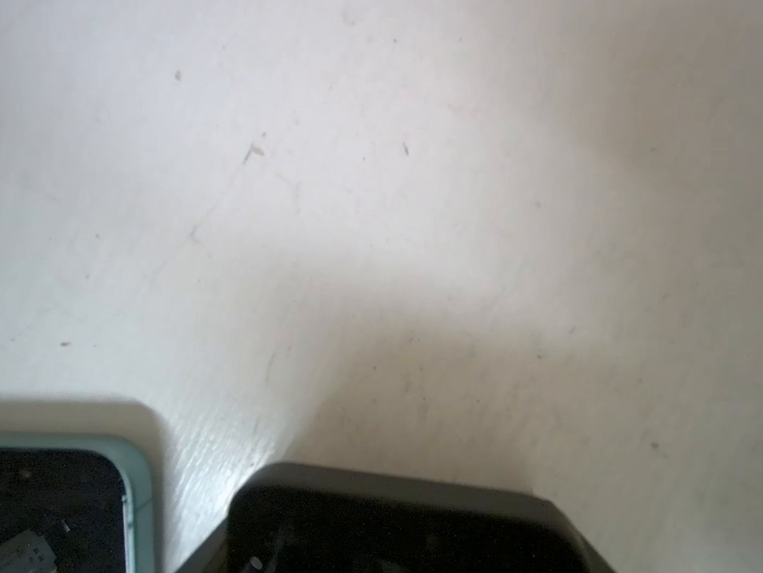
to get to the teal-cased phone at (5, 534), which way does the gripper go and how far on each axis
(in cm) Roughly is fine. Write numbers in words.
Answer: Ten centimetres to the left / zero centimetres down / zero centimetres back
